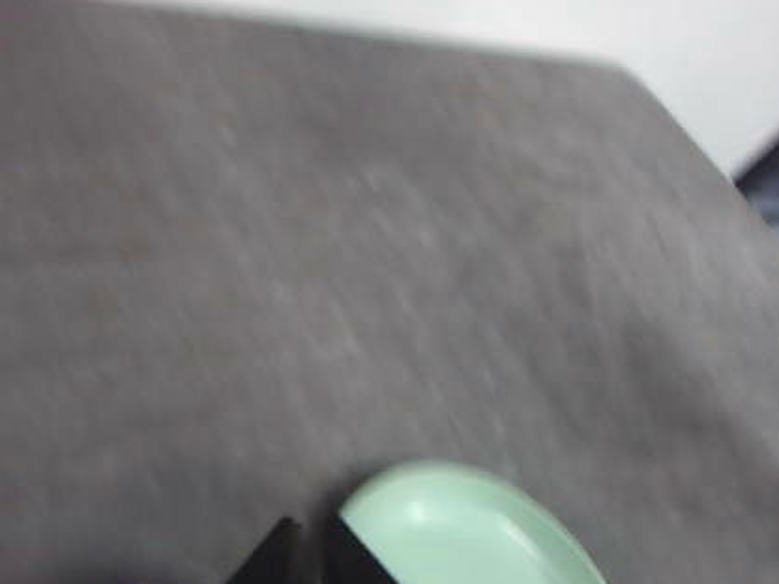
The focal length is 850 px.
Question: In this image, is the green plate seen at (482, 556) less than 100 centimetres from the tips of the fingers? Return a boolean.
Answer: True

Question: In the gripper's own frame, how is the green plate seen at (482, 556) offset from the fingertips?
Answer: Right by 9.8 centimetres, then down by 22.3 centimetres, then forward by 31.6 centimetres

